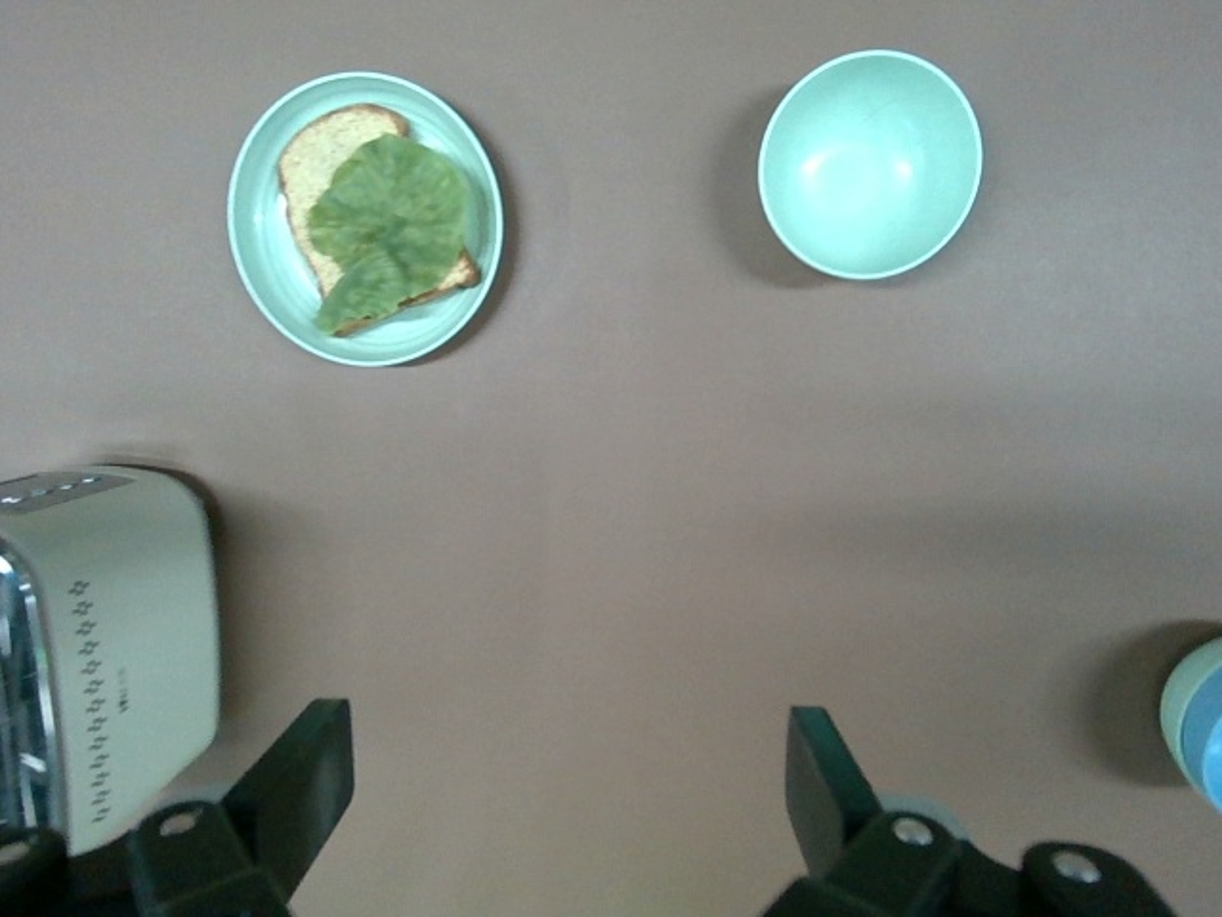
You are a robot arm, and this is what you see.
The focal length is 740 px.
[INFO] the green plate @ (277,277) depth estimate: 54 centimeters
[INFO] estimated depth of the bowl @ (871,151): 50 centimeters
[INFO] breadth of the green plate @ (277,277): 20 centimeters
